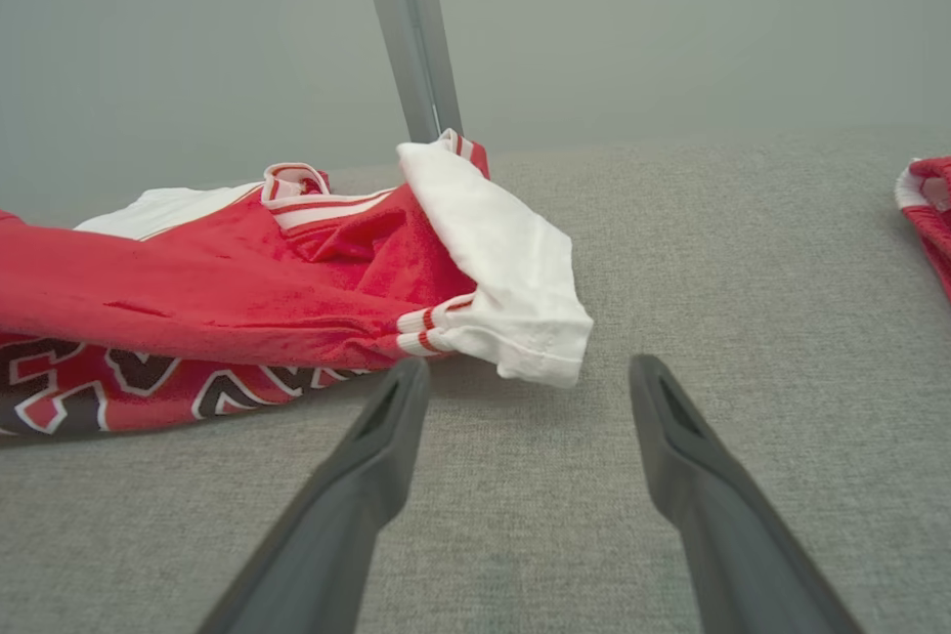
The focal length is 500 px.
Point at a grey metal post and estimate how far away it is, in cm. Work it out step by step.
Position in the image: (412, 29)
Edge pixels: (389, 55), (445, 40)
Size in the image = √((445 - 389)² + (55 - 40)²) = 58 px
True size ≈ 7.1 cm
Distance = focal length × true size / size in the image = 500 × 7.1 / 58 = 61.2 cm
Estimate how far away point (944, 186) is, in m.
0.228
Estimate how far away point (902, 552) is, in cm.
13.7
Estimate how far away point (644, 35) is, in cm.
58.4
